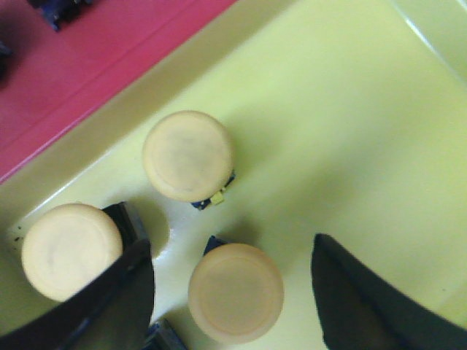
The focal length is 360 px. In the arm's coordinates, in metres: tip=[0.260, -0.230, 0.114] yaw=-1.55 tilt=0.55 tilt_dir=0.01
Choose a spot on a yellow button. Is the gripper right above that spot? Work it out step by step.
Yellow button: pixel (236, 293)
Where the gripper would land: (240, 259)
Error right in the image ~ -0.002 m
Error up in the image ~ -0.013 m
Image right, in the arm's axes = (cos(yaw), sin(yaw)) = (cos(-1.55), sin(-1.55)) = (0.021, -1.000)
Image up, in the arm's axes = (-sin(yaw), cos(yaw)) = (1.000, 0.021)
Move = error right * image right + error up * image up = -0.002 * (0.021, -1.000) + (-0.013) * (1.000, 0.021) = (-0.013, 0.002) m
Goal = tip + move = (0.260, -0.230) + (-0.013, 0.002) = (0.247, -0.228) m
Distance to move = sqrt((-0.013)**2 + 0.002**2) = 0.013 m
Lined up (within 0.02 m)? 0.013 < 0.02, so yes
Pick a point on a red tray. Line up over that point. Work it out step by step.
Red tray: pixel (63, 74)
Where the gripper would land: (240, 259)
Error right in the image ~ -0.107 m
Error up in the image ~ 0.111 m
Image right, in the arm's axes = (cos(yaw), sin(yaw)) = (cos(-1.55), sin(-1.55)) = (0.021, -1.000)
Image up, in the arm's axes = (-sin(yaw), cos(yaw)) = (1.000, 0.021)
Move = error right * image right + error up * image up = -0.107 * (0.021, -1.000) + 0.111 * (1.000, 0.021) = (0.109, 0.109) m
Goal = tip + move = (0.260, -0.230) + (0.109, 0.109) = (0.369, -0.121) m
Distance to move = sqrt(0.109**2 + 0.109**2) = 0.154 m
Lined up before moving (within 0.02 m)? 0.154 >= 0.02, so no
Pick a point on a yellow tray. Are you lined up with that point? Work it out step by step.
Yellow tray: pixel (344, 116)
Where the gripper would land: (240, 259)
Error right in the image ~ 0.069 m
Error up in the image ~ 0.082 m
Image right, in the arm's axes = (cos(yaw), sin(yaw)) = (cos(-1.55), sin(-1.55)) = (0.021, -1.000)
Image up, in the arm's axes = (-sin(yaw), cos(yaw)) = (1.000, 0.021)
Move = error right * image right + error up * image up = 0.069 * (0.021, -1.000) + 0.082 * (1.000, 0.021) = (0.083, -0.067) m
Goal = tip + move = (0.260, -0.230) + (0.083, -0.067) = (0.343, -0.297) m
Distance to move = sqrt(0.083**2 + (-0.067)**2) = 0.107 m
Lined up (within 0.02 m)? 0.107 >= 0.02, so no
